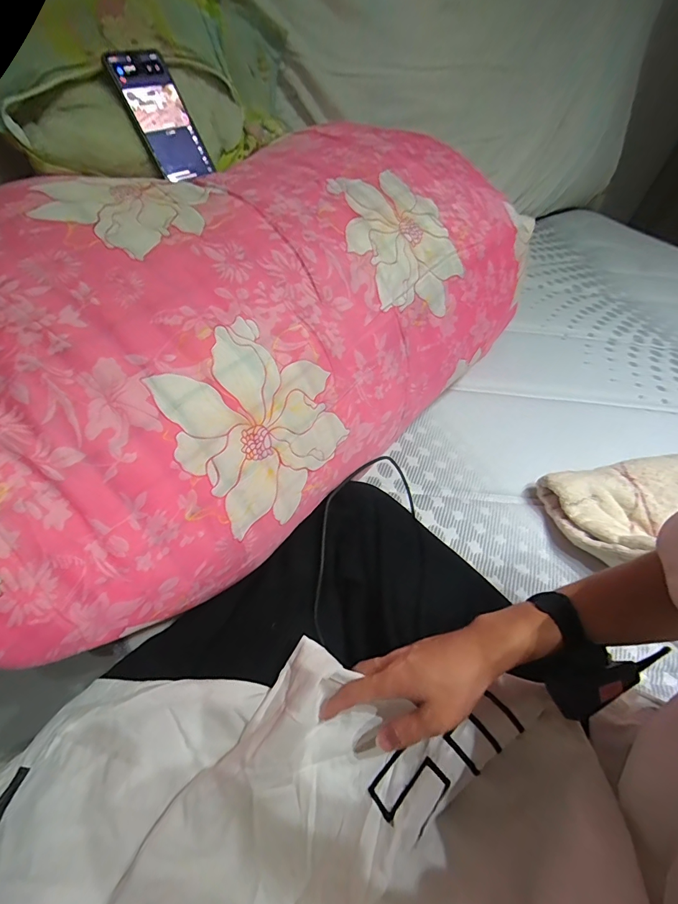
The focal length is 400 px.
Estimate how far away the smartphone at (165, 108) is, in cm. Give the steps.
Opposite edges: (128, 51), (192, 179)
Physical span across the view ~ 18.7 cm
Span in the image = sqrt((192 - 128)**2 + (179 - 51)**2) = 143 px
Distance = focal length * physical span / span in the image = 400 * 18.7 / 143 = 52.3 cm
